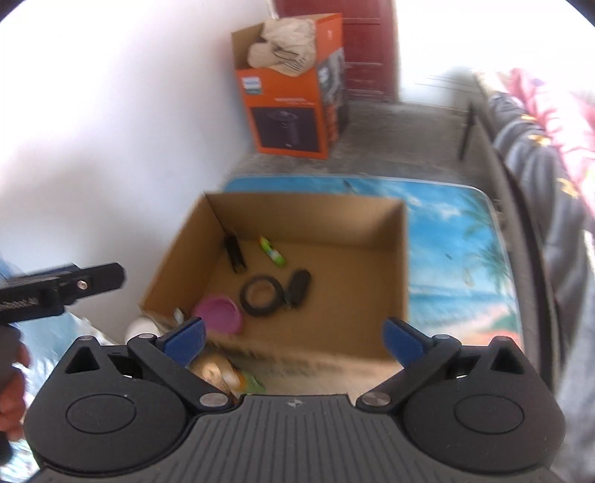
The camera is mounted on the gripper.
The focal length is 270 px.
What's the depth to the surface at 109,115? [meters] 0.681 meters
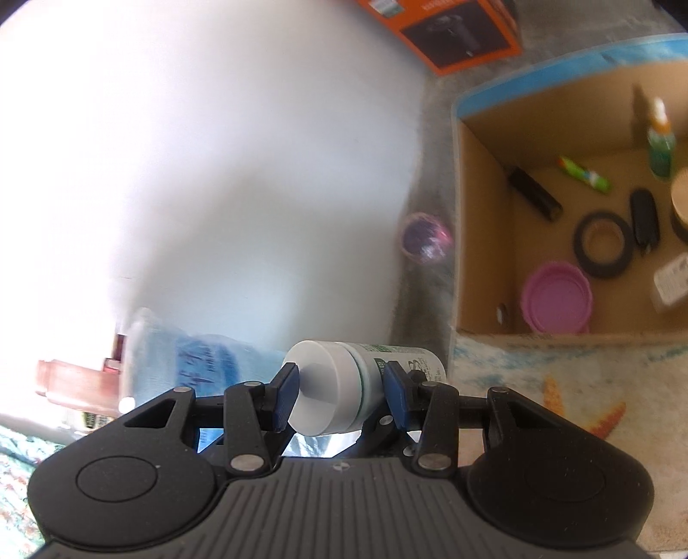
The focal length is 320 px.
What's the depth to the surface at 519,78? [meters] 0.345 meters
